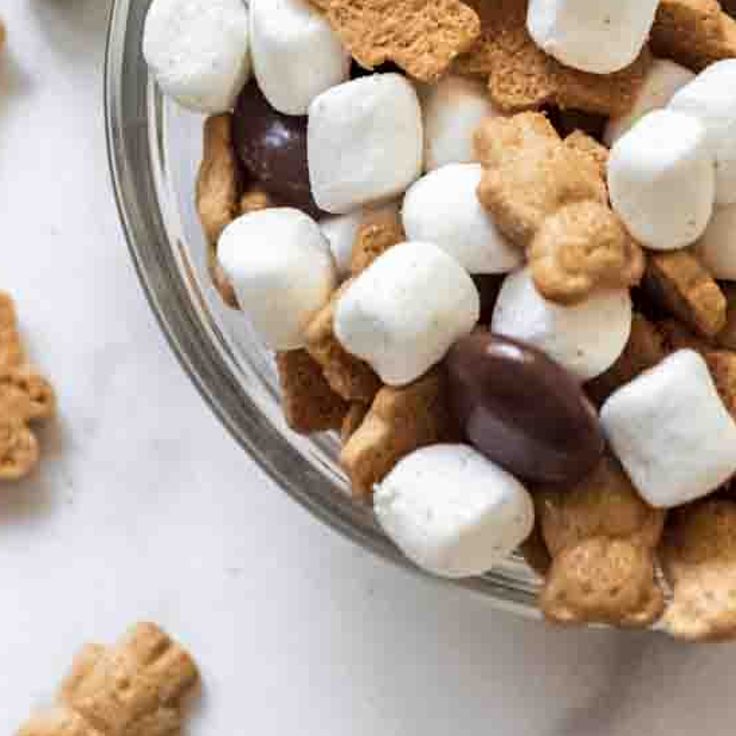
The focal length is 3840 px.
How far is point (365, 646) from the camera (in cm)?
43.9
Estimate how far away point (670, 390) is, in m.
0.376
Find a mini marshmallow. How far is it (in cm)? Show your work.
Position in the image: (453, 511)
Opposite edges: (374, 490), (531, 529)
Span in the image = √((531 − 374)² + (529 − 490)²) = 162 px
True span ≈ 1.6 cm
Distance from the camera = focal length × true span ÷ span in the image = 3840 × 1.6 ÷ 162 = 37.9 cm
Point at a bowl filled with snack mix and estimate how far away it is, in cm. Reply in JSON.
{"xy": [649, 97], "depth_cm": 39.2}
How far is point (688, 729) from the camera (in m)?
0.438
